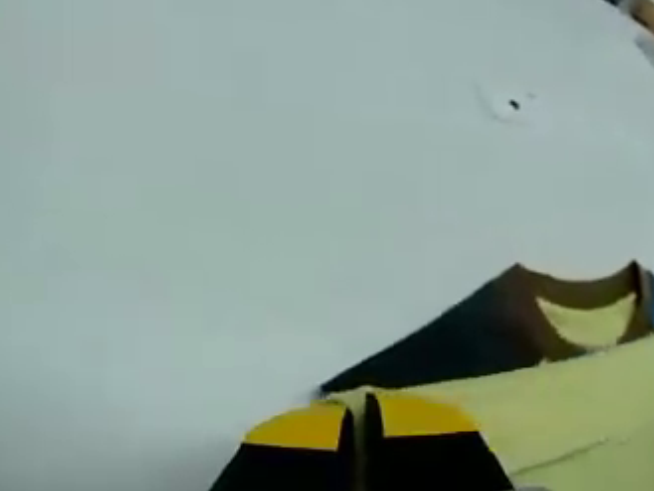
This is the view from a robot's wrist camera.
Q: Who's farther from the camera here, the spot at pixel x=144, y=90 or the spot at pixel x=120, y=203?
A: the spot at pixel x=144, y=90
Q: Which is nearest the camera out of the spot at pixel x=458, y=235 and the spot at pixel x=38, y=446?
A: the spot at pixel x=38, y=446
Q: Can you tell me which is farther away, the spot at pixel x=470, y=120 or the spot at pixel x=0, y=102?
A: the spot at pixel x=470, y=120
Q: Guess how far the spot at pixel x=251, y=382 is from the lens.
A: 0.153 meters
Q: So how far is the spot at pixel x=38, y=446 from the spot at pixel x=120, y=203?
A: 0.110 meters
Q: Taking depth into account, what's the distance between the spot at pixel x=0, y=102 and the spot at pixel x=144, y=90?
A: 0.090 meters
